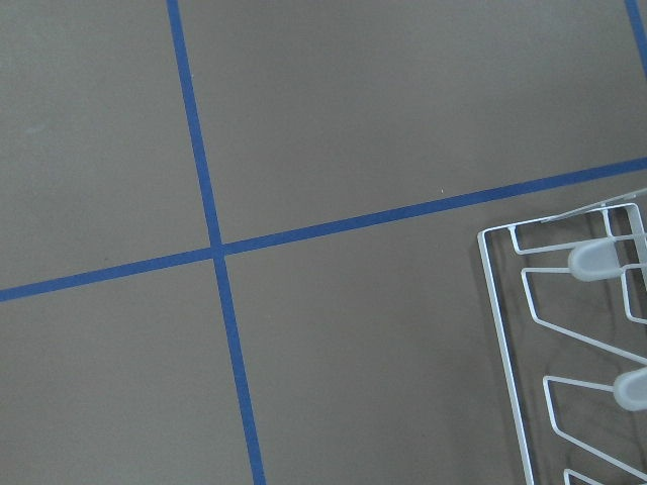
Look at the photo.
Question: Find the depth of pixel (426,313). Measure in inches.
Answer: That's 15.6 in.

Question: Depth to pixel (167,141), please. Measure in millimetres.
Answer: Looks like 417 mm.

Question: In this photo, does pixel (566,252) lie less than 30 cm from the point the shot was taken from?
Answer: no

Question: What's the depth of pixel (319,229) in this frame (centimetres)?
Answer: Roughly 40.6 cm.

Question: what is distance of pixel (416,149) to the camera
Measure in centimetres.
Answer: I'd say 40.9 cm.

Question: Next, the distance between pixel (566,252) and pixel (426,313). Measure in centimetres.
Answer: roughly 13.0 cm

